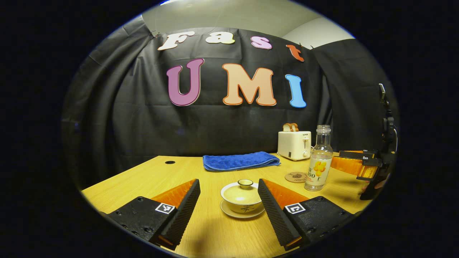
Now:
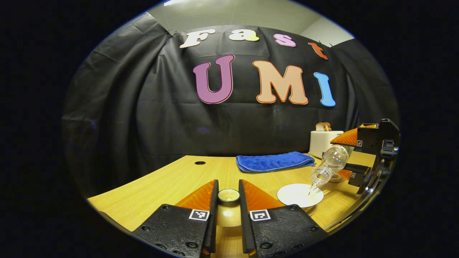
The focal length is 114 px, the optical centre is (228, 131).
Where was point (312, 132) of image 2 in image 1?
[279, 133]
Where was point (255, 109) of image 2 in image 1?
[222, 110]
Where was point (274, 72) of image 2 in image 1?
[242, 75]
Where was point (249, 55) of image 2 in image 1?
[221, 58]
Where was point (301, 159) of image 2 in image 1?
[264, 159]
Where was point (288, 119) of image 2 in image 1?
[255, 120]
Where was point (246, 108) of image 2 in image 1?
[214, 110]
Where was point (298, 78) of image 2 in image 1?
[267, 80]
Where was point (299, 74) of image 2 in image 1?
[269, 76]
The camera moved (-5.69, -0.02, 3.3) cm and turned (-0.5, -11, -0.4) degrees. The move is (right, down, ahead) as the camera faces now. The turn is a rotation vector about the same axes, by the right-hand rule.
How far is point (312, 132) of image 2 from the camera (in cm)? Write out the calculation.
Match in image 1: (279, 133)
Lens distortion: too large to triangulate
Depth by eye ~ 53.2 cm
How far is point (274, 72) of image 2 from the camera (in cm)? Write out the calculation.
Match in image 1: (242, 75)
Lens distortion: too large to triangulate
Depth by eye ~ 54.4 cm
